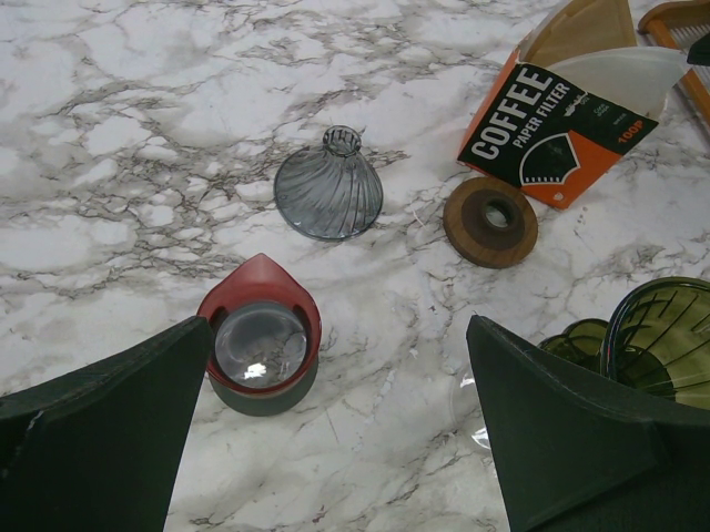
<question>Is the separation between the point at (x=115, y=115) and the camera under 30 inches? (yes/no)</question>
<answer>yes</answer>
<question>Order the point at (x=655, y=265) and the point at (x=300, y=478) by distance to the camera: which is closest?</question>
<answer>the point at (x=300, y=478)</answer>
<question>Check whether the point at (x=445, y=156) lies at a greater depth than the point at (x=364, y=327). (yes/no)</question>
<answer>yes</answer>
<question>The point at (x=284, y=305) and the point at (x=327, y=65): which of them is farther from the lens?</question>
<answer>the point at (x=327, y=65)</answer>
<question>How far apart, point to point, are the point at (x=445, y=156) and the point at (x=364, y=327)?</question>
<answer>8.5 inches</answer>
